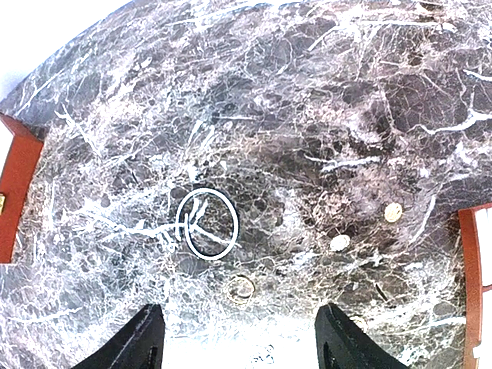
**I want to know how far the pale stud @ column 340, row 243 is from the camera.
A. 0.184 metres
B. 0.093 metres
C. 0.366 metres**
A

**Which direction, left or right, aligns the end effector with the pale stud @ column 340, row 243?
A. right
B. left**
A

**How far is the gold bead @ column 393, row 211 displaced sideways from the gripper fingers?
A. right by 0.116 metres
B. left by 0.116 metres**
A

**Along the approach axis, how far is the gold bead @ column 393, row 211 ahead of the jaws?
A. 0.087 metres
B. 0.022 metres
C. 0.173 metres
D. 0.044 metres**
A

